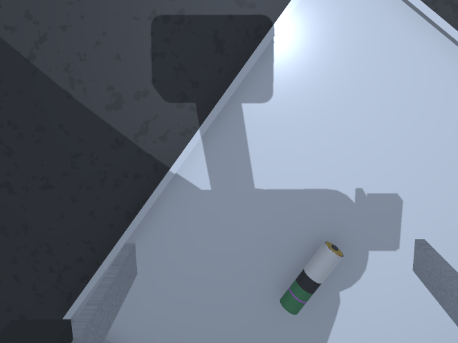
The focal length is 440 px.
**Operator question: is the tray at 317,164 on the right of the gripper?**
yes

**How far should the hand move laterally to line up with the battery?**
right by 1.2 in

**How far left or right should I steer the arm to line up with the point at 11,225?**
left by 6.4 in

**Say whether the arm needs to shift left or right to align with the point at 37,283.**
left

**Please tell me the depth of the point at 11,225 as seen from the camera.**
about 11.2 in

